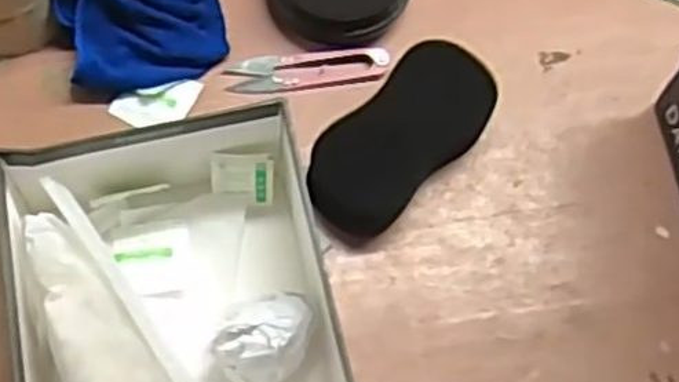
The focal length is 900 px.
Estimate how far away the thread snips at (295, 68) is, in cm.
57.9
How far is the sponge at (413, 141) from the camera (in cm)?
54.8
